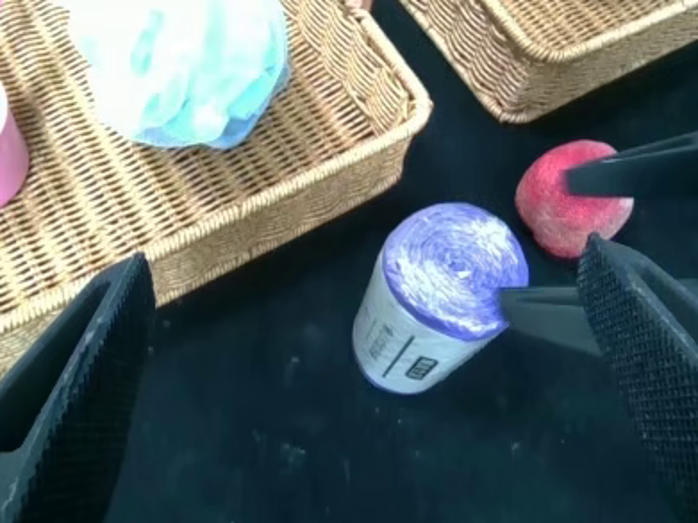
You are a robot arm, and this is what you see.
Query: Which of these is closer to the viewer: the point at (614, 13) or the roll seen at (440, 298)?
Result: the roll seen at (440, 298)
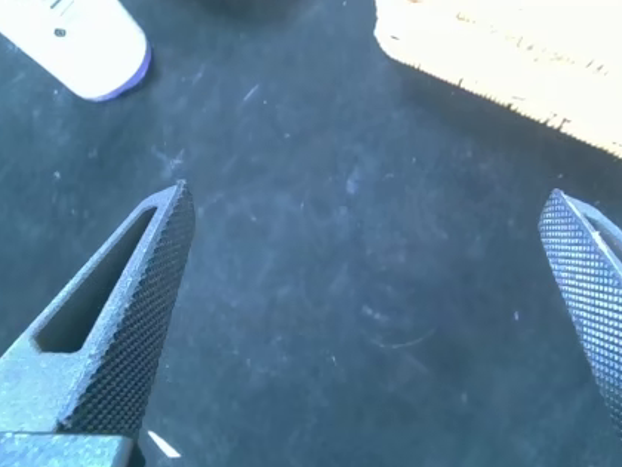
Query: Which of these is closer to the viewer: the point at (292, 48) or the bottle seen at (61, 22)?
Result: the bottle seen at (61, 22)
